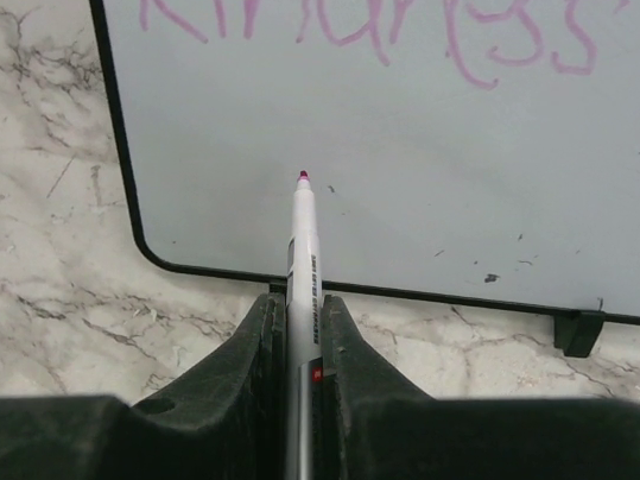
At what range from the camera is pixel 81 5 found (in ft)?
1.134

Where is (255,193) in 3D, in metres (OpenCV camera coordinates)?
(-0.030, -0.022, 0.243)

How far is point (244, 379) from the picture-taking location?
0.290 ft

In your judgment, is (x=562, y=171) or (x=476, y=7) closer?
(x=476, y=7)

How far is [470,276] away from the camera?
257mm

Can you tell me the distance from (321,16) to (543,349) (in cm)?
21.5

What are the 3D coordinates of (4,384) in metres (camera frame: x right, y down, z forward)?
(-0.172, 0.079, 0.279)

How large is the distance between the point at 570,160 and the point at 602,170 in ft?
0.048

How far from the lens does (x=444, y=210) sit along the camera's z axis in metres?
0.237

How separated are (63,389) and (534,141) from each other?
26.8 cm

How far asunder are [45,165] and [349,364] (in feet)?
0.951

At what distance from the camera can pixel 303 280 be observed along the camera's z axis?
146 millimetres

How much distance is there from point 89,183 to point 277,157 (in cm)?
14.5

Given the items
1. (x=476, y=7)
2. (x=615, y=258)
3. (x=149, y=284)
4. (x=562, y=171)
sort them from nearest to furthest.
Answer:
(x=476, y=7)
(x=562, y=171)
(x=615, y=258)
(x=149, y=284)

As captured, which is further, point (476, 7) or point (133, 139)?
point (133, 139)

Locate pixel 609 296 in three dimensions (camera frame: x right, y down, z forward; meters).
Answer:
(0.145, 0.028, 0.255)

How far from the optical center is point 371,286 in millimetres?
269

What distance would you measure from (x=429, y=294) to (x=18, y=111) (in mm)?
276

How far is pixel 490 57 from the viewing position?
19.5 cm

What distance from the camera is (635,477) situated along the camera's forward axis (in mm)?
31

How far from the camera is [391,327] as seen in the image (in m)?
0.290

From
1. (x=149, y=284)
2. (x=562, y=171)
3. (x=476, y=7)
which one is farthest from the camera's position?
(x=149, y=284)
